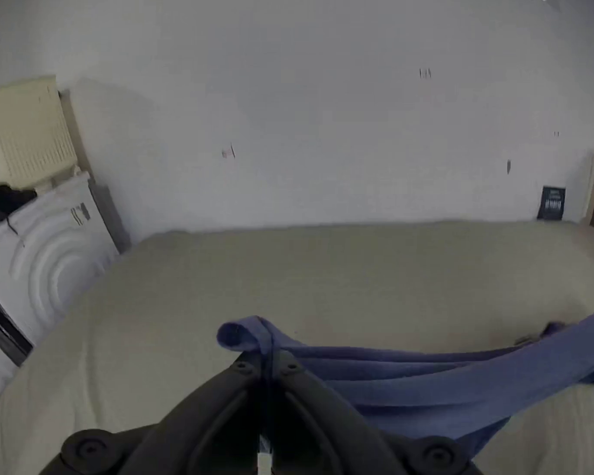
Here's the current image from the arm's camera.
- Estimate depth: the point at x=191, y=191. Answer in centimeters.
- Depth: 84.3 centimeters.
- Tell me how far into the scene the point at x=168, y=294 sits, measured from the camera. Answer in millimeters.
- Roughly 543 millimeters from the viewpoint.
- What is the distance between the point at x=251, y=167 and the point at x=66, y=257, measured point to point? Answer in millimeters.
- They're about 746 millimeters apart.
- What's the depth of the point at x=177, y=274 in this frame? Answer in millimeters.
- About 621 millimeters from the camera.
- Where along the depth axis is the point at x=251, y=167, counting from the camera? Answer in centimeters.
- 77.7 centimeters from the camera.
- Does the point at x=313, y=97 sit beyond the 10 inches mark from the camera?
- yes
